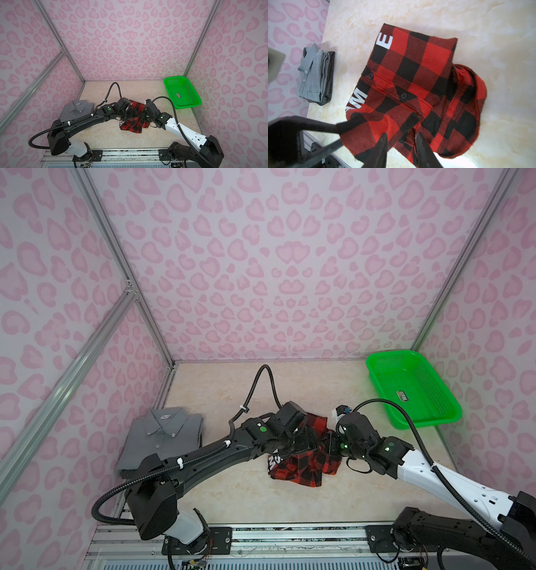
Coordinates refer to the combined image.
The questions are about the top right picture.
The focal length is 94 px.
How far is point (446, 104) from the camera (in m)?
0.192
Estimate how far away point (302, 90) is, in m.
0.425
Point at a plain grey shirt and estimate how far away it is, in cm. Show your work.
Location: (313, 75)
Edges: (308, 99), (316, 46)
Apparent size = sqrt((316 - 308)**2 + (99 - 46)**2) = 54 px
Actual size ~ 22.3 cm
Depth = focal length * actual size / apparent size = 94 * 22.3 / 54 = 38.8 cm
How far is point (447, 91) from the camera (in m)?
0.189
